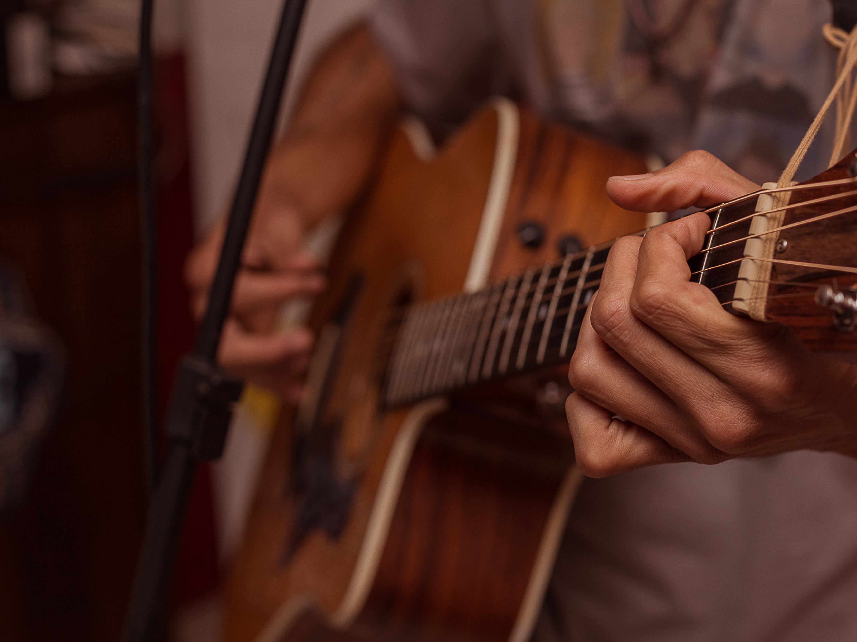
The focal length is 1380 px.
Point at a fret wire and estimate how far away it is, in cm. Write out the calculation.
Position in the image: (533, 314)
Edge pixels: (518, 368), (549, 262)
Apparent size = sqrt((549 - 518)^2 + (368 - 262)^2) = 110 px
Physical size: about 5.6 cm
Distance = focal length * physical size / apparent size = 1380 * 5.6 / 110 = 70.3 cm
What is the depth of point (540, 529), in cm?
88.5
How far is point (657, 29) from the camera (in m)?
0.89
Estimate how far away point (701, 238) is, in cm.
57.0
